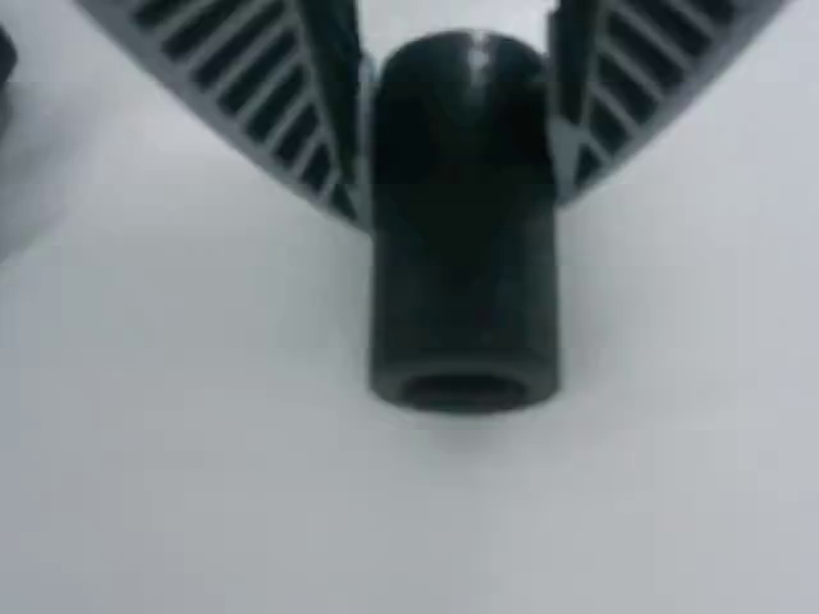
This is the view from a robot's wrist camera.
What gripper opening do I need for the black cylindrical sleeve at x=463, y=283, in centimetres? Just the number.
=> 2.8
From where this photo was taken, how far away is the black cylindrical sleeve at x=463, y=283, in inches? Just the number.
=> 3.2
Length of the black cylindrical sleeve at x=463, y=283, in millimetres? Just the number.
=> 61
